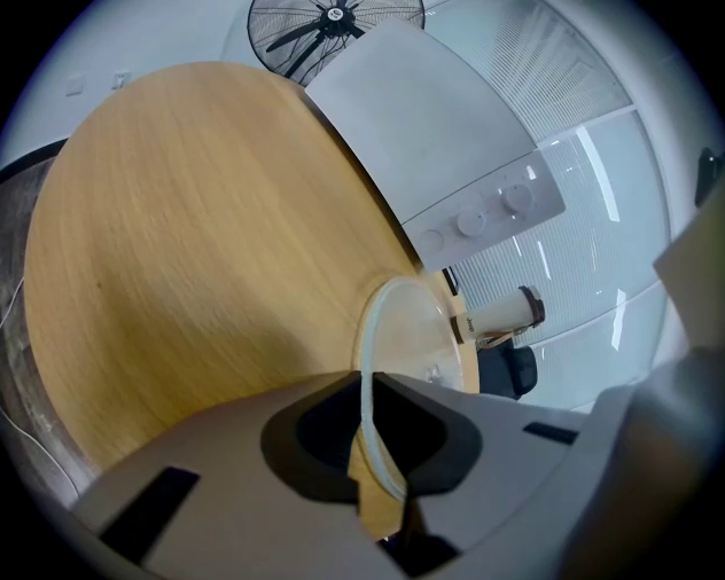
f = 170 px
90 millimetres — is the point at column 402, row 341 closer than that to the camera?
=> nope
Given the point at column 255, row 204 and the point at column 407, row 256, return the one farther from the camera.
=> the point at column 407, row 256
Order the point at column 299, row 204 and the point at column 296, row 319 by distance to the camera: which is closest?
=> the point at column 296, row 319
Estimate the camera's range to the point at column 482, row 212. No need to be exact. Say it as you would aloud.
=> two hundred five millimetres
